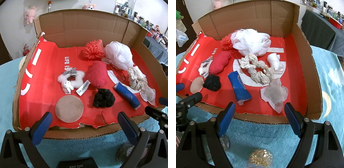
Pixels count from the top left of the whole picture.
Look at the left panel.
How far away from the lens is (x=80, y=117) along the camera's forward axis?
139 mm

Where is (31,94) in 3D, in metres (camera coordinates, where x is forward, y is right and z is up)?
(0.130, -0.102, -0.018)

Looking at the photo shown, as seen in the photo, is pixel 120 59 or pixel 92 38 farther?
pixel 92 38

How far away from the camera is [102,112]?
145mm

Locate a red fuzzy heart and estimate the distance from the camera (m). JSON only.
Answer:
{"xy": [98, 75], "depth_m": 0.155}

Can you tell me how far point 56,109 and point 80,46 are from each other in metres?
0.22

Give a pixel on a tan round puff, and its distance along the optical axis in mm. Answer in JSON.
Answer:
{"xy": [69, 108], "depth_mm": 140}

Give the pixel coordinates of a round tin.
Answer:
(127, 151)

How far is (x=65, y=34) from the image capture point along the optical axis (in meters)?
0.21

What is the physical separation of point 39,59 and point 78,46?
148 millimetres

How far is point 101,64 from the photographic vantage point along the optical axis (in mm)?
174

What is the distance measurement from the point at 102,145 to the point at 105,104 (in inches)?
3.24

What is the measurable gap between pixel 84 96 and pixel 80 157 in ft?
0.42

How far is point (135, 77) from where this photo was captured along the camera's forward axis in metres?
0.16

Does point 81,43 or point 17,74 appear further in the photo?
point 81,43

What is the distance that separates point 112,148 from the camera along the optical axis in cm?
11.1

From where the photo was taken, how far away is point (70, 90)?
0.17m

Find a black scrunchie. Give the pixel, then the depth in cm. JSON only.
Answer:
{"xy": [103, 98], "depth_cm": 13.7}

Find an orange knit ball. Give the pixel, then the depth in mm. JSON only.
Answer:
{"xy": [93, 49], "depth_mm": 189}

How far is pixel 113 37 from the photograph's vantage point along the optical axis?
235mm

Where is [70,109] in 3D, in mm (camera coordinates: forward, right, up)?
(140, -25, -46)

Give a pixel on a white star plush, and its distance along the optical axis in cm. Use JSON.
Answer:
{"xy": [70, 78], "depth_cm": 17.1}

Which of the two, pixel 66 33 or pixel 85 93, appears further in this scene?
pixel 66 33
